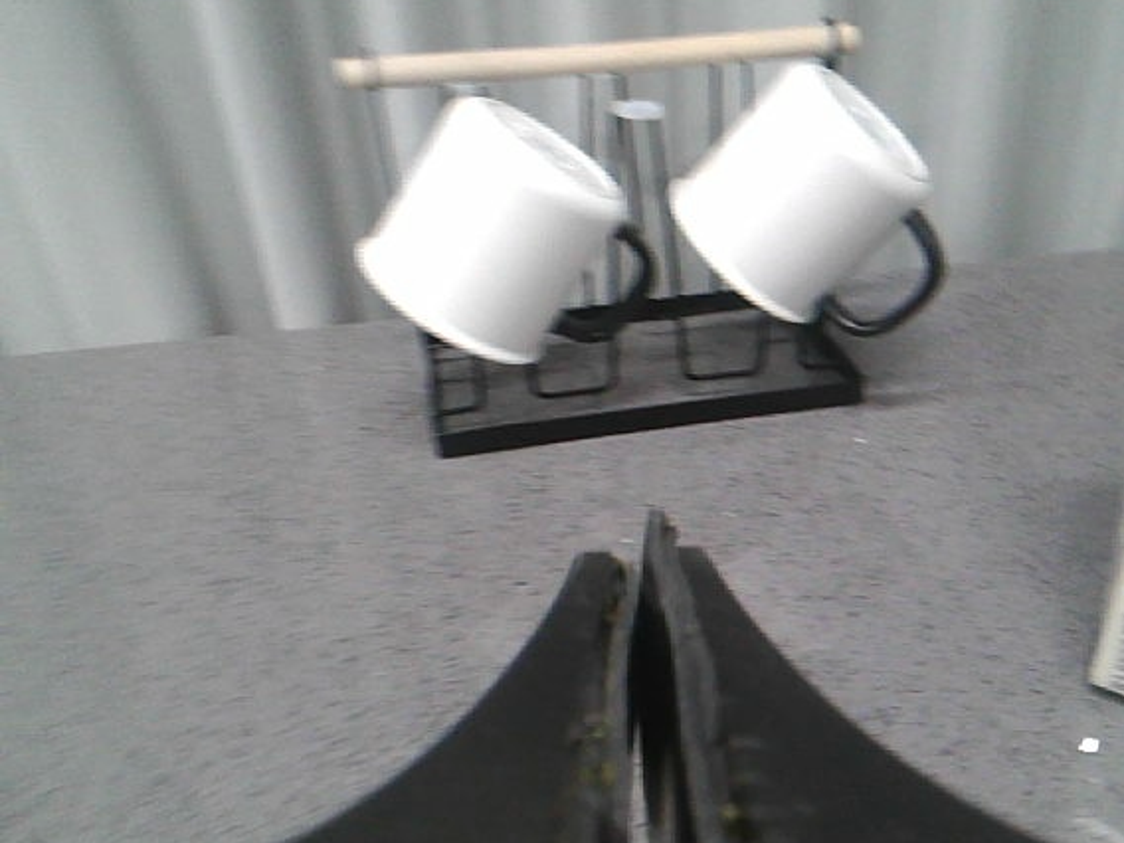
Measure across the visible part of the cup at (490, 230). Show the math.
Physical size ~ 12.5 cm
Endpoints: (407, 177), (628, 319)
Size in the image = sqrt((628 - 407)**2 + (319 - 177)**2) = 263 px
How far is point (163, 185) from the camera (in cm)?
58.7
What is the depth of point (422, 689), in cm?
35.5
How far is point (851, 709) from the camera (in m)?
0.34
